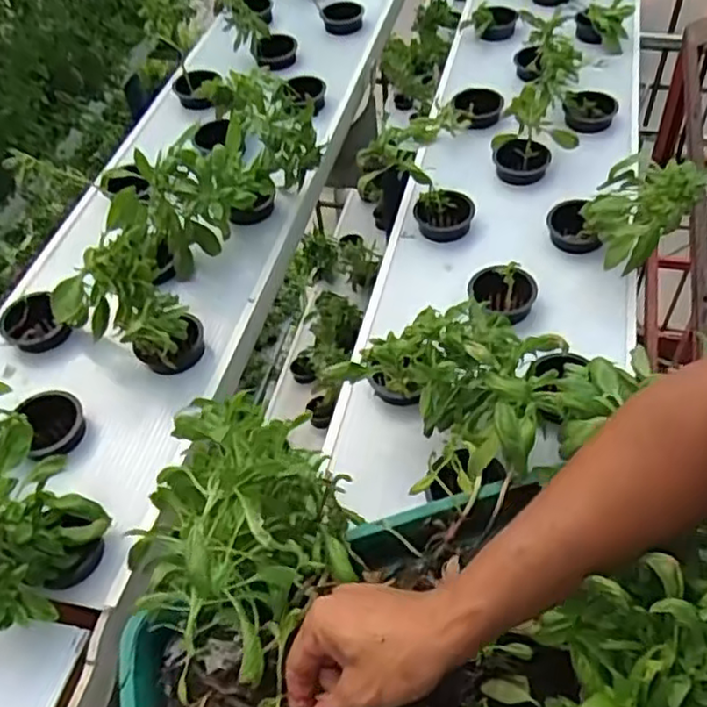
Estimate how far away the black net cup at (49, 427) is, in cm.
72.5
